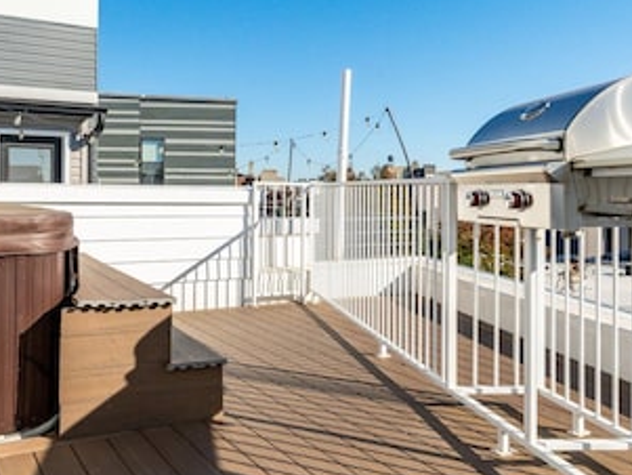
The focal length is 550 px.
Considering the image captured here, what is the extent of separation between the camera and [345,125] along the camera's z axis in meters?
6.17

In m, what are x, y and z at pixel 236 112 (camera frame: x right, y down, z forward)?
(-1.67, -2.57, 10.82)

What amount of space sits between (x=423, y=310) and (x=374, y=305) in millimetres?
632

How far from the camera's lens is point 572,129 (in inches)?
84.9

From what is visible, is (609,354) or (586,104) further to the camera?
(609,354)

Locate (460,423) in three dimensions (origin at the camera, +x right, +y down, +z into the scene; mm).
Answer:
(676, 905, 3091)

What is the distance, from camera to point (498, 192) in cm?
252

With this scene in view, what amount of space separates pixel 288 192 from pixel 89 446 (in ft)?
11.1

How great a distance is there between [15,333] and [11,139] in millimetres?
4699

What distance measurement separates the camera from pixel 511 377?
3897 mm

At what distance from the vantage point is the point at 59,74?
650cm

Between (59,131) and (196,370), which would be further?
(59,131)

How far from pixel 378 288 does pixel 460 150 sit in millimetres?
1581

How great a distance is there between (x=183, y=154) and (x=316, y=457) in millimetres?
8532

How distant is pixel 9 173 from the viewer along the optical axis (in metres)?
6.00

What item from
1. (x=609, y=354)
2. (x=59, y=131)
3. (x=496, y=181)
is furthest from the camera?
(x=59, y=131)

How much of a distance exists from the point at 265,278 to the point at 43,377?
3137 millimetres

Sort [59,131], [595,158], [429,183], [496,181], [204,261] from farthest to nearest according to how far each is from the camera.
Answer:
[59,131] > [204,261] > [429,183] > [496,181] > [595,158]

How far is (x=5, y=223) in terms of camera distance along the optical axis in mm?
2098

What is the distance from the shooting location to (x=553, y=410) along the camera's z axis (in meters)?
3.38

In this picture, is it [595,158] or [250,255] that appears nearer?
[595,158]

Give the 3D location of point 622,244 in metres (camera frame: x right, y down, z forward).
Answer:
(1.34, 0.00, 2.85)

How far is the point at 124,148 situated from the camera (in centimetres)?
931
